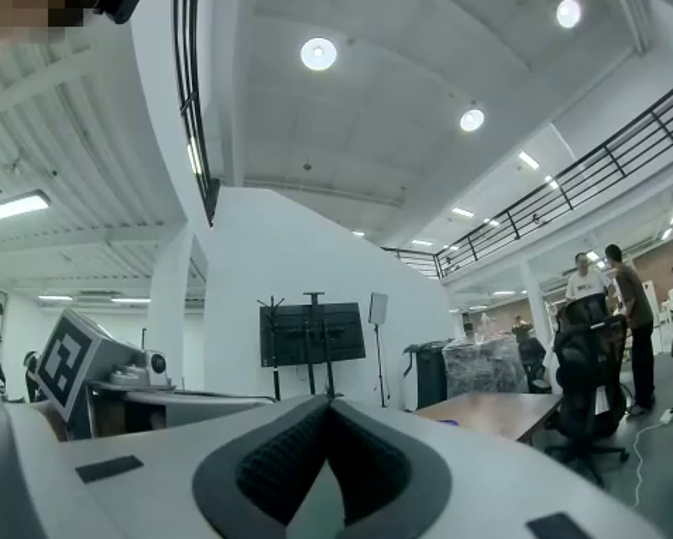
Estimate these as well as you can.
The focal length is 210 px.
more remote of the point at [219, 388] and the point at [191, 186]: the point at [219, 388]
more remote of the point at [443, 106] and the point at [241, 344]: the point at [443, 106]
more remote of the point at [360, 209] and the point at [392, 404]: the point at [360, 209]
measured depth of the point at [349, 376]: 2.41 m
